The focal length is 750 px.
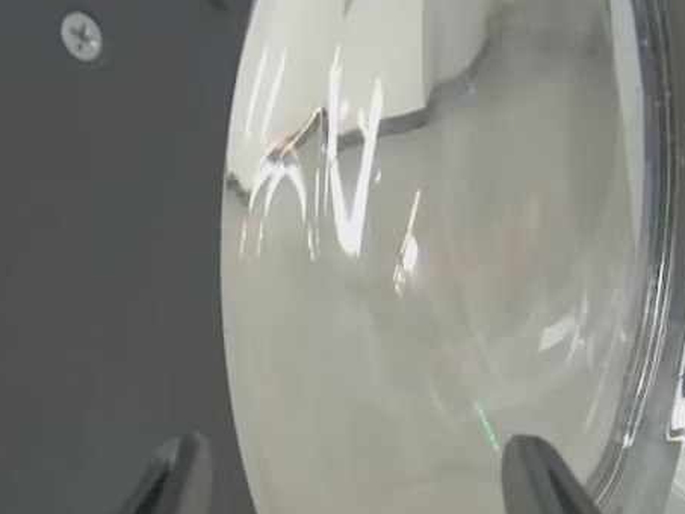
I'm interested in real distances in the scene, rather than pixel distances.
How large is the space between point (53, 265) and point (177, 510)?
64 mm

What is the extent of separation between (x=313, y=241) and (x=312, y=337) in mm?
23

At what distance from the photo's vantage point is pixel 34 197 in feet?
0.44

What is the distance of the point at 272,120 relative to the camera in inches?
6.65

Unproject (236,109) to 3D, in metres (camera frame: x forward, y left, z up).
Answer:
(0.166, 0.023, 0.031)

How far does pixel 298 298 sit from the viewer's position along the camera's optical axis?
0.17 m

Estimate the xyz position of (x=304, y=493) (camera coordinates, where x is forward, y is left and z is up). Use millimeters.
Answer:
(180, 10, -59)

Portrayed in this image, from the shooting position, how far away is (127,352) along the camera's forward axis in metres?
0.15

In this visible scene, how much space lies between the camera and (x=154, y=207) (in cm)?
15.2

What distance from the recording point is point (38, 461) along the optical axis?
13.2 centimetres

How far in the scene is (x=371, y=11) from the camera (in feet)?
0.59

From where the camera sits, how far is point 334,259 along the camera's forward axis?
0.578ft

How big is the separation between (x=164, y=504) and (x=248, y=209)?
0.286 feet

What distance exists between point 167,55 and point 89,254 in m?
0.04

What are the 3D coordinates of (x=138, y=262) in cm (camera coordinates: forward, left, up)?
(14.9, 4.1, -0.1)

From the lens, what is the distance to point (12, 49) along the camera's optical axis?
132 mm

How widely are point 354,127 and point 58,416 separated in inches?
3.61
